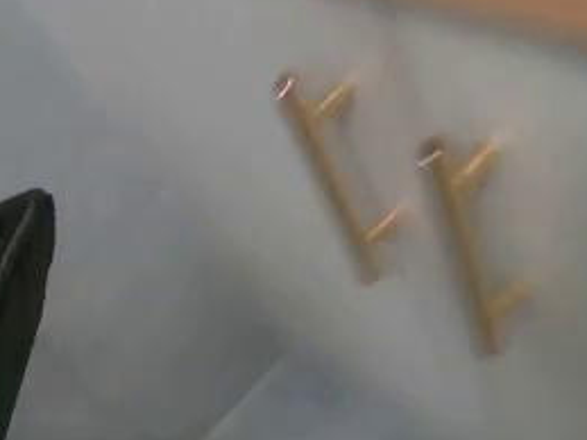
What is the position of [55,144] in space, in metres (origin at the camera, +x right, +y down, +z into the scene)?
(-0.224, -0.071, 0.699)

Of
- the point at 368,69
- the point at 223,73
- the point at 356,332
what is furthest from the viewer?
the point at 356,332

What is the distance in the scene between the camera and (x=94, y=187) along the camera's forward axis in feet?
2.432

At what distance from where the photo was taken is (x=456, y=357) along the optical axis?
54.9cm

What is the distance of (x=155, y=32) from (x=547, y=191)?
0.922 feet

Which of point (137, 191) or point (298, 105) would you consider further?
point (137, 191)

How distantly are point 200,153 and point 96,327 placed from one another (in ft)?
0.949

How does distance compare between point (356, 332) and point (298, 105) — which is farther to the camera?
point (356, 332)

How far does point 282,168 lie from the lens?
1.688 feet

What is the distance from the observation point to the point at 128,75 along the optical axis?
0.605 m

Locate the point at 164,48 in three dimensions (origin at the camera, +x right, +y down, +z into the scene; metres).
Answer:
(-0.085, -0.112, 0.490)

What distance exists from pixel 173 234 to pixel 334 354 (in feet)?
0.789

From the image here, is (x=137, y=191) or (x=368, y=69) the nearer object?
(x=368, y=69)

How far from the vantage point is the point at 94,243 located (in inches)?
30.25

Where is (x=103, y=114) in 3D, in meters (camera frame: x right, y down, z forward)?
(-0.185, -0.102, 0.720)

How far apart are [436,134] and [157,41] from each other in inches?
9.32

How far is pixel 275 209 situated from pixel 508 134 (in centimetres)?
32.9

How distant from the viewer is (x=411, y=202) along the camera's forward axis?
1.300 ft

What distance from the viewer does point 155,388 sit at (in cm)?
91.1

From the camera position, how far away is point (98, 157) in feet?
2.402

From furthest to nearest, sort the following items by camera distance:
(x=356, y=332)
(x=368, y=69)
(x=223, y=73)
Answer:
(x=356, y=332) → (x=223, y=73) → (x=368, y=69)

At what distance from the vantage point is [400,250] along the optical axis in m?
0.460

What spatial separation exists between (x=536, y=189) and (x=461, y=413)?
39.5cm
